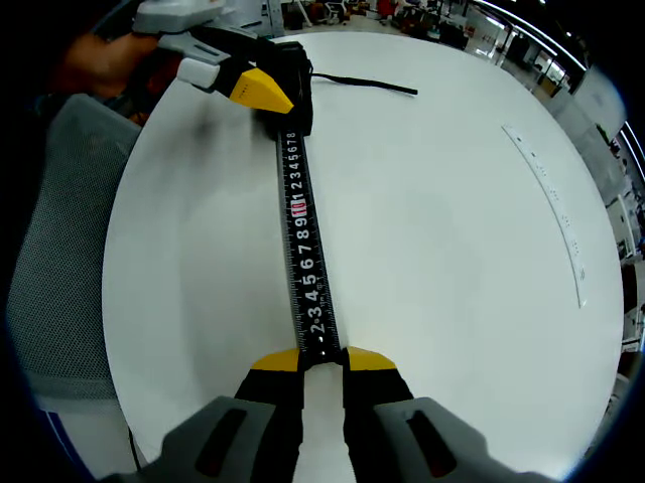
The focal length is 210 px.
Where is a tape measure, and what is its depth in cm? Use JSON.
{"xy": [312, 307], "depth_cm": 11.7}
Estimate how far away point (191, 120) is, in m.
0.208
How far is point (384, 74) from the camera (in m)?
0.230
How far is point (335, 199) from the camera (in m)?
0.159
